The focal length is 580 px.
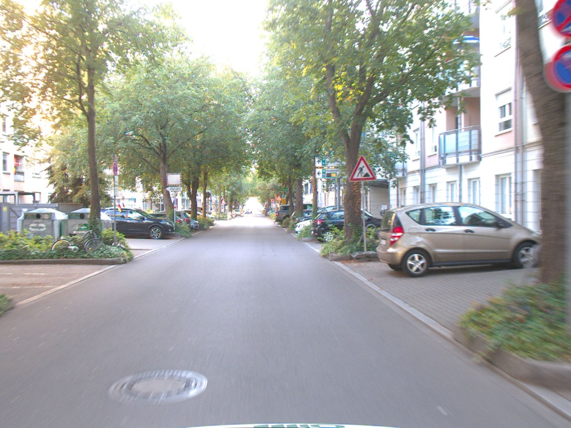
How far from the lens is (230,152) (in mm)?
44037

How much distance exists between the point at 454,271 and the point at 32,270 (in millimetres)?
11308

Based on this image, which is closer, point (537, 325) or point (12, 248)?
point (537, 325)

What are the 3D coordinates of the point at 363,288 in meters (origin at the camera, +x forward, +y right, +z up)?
(11.84, 1.59, -1.45)

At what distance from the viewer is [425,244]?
43.1 feet

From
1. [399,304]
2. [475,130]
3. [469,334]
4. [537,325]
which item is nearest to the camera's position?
[537,325]

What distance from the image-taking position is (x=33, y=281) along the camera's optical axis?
13.7 m

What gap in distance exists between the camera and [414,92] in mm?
19455

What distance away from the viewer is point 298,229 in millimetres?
33435

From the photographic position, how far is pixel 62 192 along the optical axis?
48401 mm

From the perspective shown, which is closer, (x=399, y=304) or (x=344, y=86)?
(x=399, y=304)

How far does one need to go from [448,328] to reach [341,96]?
1023 cm

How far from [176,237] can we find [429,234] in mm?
22906

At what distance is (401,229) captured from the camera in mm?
13146

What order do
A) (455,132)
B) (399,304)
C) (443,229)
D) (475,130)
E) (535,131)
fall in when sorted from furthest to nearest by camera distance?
1. (455,132)
2. (475,130)
3. (535,131)
4. (443,229)
5. (399,304)

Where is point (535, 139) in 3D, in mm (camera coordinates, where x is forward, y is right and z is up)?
(18974, 8117, 2304)

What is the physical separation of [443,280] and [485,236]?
1.63 meters

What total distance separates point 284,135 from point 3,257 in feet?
50.9

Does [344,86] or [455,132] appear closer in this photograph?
[344,86]

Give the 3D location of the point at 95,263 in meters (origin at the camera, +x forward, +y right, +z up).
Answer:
(17.27, -5.74, -1.41)

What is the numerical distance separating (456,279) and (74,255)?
37.8 feet

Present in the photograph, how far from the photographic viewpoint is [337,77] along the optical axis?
16.4 meters

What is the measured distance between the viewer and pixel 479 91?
2386cm
